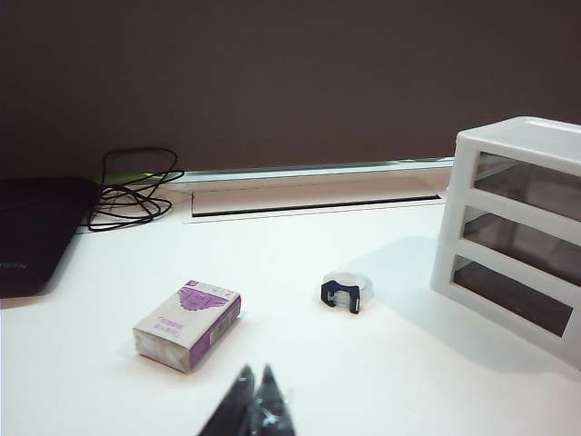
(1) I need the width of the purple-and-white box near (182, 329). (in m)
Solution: 0.055 m
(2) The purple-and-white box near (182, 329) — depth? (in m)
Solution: 0.322 m
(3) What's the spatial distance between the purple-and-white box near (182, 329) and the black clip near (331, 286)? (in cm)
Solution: 14.4 cm
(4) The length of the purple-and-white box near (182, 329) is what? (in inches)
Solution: 3.1 in
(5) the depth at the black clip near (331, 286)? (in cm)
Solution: 39.5 cm
